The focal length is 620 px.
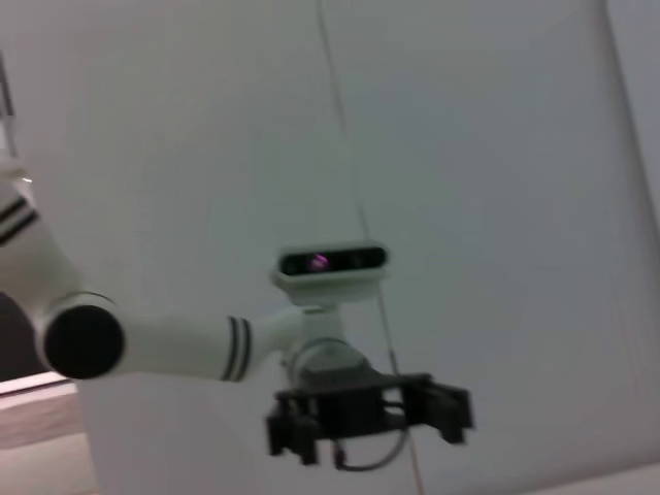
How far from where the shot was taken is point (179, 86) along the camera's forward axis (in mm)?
778

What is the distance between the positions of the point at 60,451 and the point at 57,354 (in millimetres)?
3798

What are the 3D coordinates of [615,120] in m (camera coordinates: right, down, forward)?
(0.373, -0.173, 0.845)

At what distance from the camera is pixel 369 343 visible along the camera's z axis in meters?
0.809

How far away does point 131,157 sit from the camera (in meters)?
0.780

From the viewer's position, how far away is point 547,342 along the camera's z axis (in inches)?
32.55

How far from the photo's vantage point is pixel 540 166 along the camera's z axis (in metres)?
0.832

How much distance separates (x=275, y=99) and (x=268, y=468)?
1.530 feet

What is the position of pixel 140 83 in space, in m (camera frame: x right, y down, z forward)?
(-0.241, -0.204, 0.774)

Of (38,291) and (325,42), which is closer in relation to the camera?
(38,291)

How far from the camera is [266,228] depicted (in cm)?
79.7

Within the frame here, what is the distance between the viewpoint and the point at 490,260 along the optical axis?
32.37 inches

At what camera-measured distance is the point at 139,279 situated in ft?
2.586

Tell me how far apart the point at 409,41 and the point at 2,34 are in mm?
499

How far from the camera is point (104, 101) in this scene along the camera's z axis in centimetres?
77.3

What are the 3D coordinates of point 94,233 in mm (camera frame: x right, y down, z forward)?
(-302, -19, 782)

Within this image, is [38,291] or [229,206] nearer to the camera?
[38,291]

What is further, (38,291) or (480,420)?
(480,420)

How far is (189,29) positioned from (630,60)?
1.825ft

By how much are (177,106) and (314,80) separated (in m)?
0.173

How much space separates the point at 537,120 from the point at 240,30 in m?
0.401
